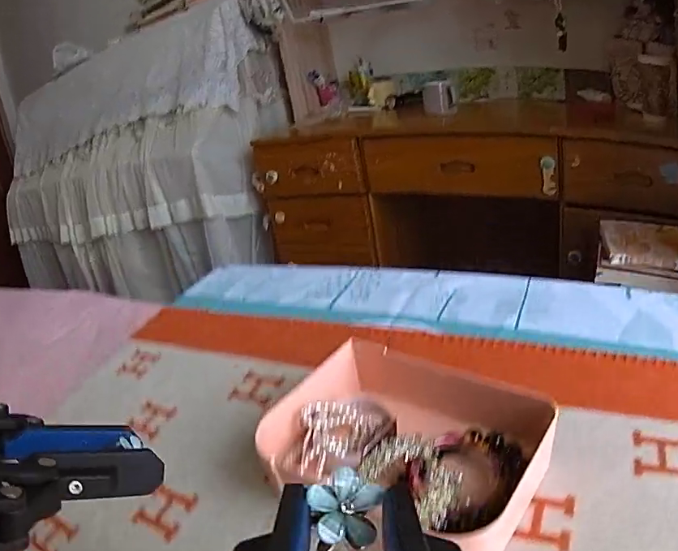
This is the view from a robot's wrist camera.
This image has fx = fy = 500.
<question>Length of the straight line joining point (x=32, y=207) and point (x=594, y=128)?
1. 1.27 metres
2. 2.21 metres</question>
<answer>2. 2.21 metres</answer>
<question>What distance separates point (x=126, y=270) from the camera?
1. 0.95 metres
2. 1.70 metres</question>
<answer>2. 1.70 metres</answer>
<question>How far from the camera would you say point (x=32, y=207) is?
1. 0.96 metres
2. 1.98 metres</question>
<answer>2. 1.98 metres</answer>
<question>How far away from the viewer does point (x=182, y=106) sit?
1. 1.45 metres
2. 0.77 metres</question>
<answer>1. 1.45 metres</answer>
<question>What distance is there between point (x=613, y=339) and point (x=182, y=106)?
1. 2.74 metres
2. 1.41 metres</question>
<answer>2. 1.41 metres</answer>
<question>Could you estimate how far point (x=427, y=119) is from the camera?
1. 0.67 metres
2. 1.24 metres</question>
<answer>2. 1.24 metres</answer>
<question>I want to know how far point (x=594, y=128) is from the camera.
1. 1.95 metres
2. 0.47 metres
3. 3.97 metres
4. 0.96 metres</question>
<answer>4. 0.96 metres</answer>
